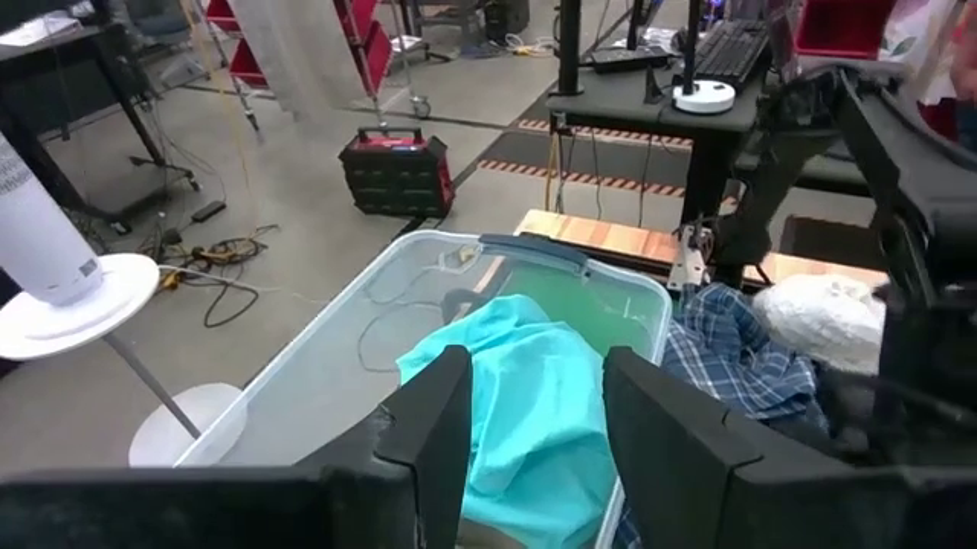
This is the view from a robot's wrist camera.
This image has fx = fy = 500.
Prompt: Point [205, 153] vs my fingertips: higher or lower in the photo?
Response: In the photo, point [205, 153] appears higher than the fingertips.

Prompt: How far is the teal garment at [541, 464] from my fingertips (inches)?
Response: Estimated at 14.3 inches.

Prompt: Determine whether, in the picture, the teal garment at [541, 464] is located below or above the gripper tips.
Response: The teal garment at [541, 464] appears below the gripper tips in the picture.

